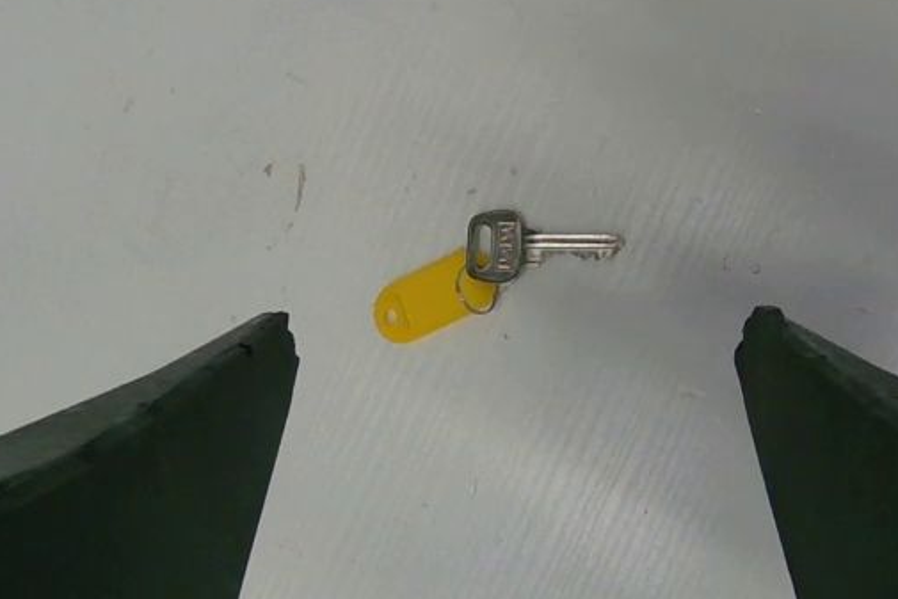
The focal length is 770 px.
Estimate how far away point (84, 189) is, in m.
0.33
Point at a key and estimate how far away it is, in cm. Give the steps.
Pixel: (507, 247)
Opposite edges: (466, 247), (621, 247)
Size in the image = 621 - 466 = 155 px
Real size ≈ 5.3 cm
Distance = focal length * real size / size in the image = 770 * 5.3 / 155 = 26.3 cm
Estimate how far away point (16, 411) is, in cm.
34.2
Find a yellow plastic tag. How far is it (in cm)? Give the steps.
Pixel: (418, 304)
Opposite edges: (419, 268), (446, 326)
Size in the image = sqrt((446 - 419)^2 + (326 - 268)^2) = 64 px
Real size ≈ 2.2 cm
Distance = focal length * real size / size in the image = 770 * 2.2 / 64 = 26.5 cm
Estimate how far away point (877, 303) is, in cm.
22.1
